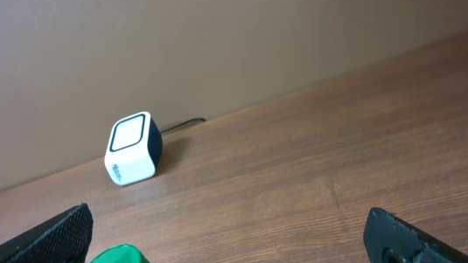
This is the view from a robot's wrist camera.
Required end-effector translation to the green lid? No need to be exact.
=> About 0.09 metres left, 0.14 metres down and 0.09 metres forward.
